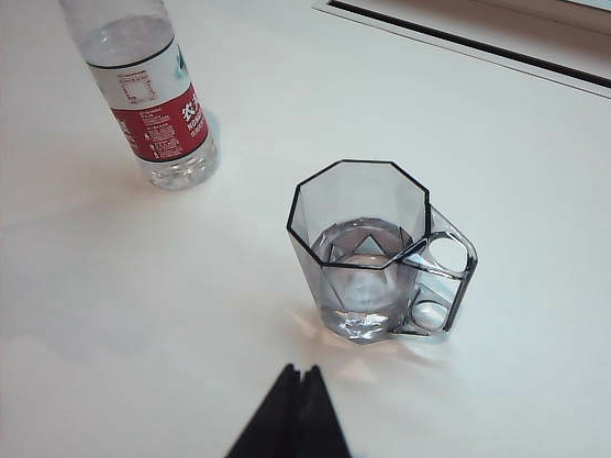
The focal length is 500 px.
[INFO] L/R offset to the mug: Right: 1.5 cm
[INFO] sideways alignment to the bottle: Left: 13.9 cm
